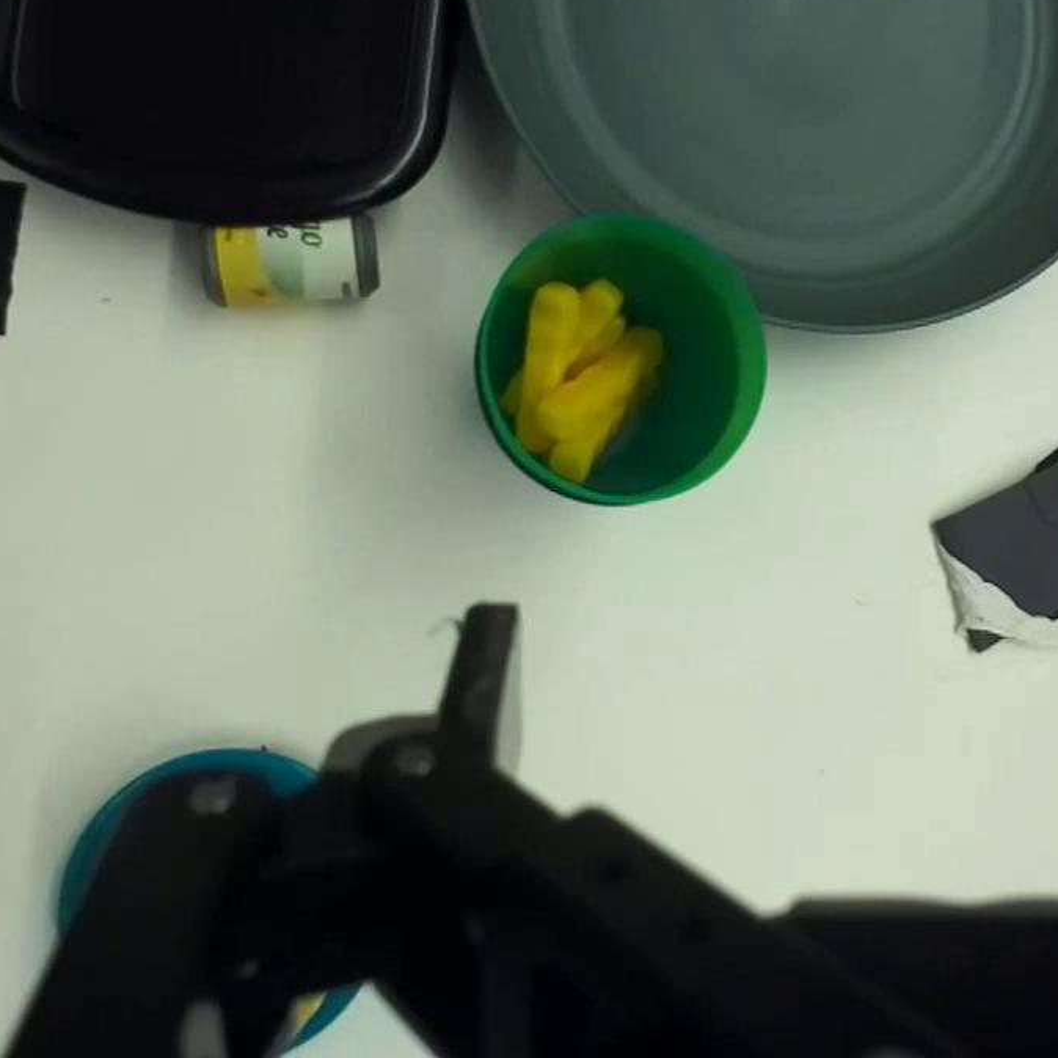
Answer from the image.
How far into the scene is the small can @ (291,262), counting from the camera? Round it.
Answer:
From the lens, the small can @ (291,262) is about 36 cm away.
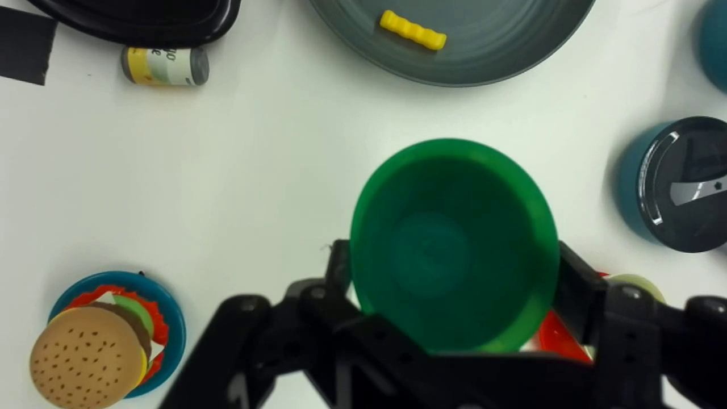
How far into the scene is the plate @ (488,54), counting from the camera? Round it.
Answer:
From the lens, the plate @ (488,54) is about 34 cm away.
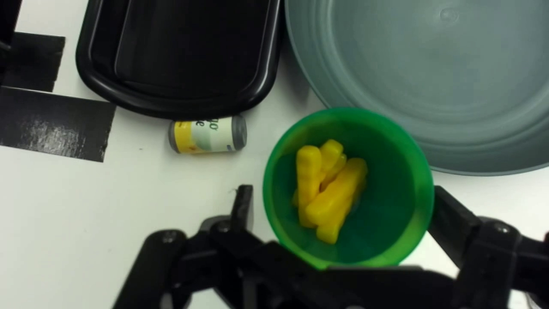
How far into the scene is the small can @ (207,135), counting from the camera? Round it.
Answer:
From the lens, the small can @ (207,135) is about 22 cm away.
